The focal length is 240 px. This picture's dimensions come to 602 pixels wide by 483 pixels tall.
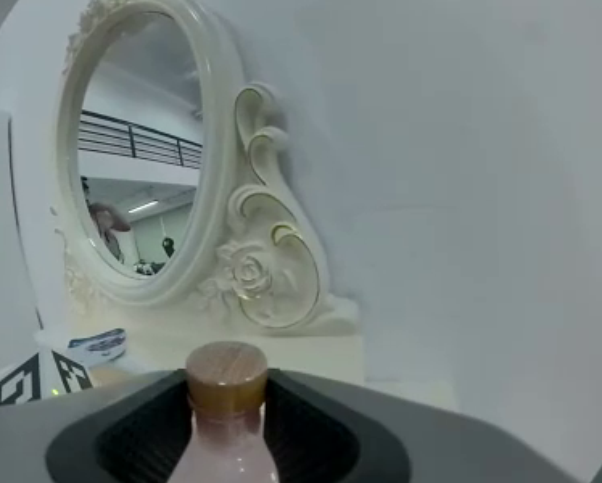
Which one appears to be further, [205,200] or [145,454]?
[205,200]

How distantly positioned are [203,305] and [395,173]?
316mm

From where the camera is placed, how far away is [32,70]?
474 millimetres

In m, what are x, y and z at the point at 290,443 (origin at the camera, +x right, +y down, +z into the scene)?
(0.001, 0.078, 0.079)

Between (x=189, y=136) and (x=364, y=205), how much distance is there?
0.27 meters

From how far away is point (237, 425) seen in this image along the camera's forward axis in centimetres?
8.6

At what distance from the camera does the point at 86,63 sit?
351 mm

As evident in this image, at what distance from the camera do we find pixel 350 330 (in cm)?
29.5

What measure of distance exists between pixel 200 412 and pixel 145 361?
25.9cm

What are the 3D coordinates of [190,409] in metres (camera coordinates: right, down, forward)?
(-0.044, 0.075, 0.085)

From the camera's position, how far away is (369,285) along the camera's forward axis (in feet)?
1.02

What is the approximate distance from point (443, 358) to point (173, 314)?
1.351 feet

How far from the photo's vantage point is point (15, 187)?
24.49 inches

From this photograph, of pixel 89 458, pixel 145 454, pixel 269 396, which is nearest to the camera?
pixel 89 458

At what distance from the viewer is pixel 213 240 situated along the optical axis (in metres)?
0.31

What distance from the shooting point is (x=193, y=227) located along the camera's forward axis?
31.2 centimetres

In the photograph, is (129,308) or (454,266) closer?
(454,266)
